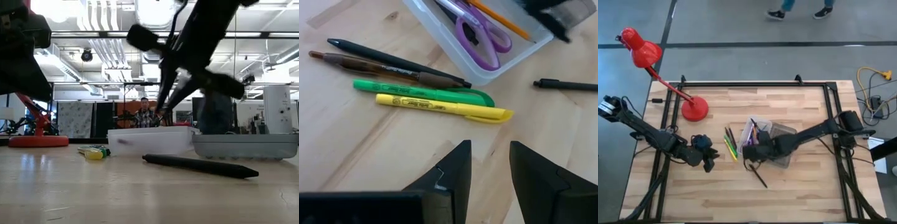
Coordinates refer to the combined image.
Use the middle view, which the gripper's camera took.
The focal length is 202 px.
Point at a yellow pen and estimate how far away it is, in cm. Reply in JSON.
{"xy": [440, 107], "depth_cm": 20.1}
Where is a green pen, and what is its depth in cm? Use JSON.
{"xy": [421, 93], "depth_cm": 20.0}
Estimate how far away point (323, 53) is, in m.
0.19
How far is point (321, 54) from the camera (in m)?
0.19
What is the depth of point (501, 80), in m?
0.25
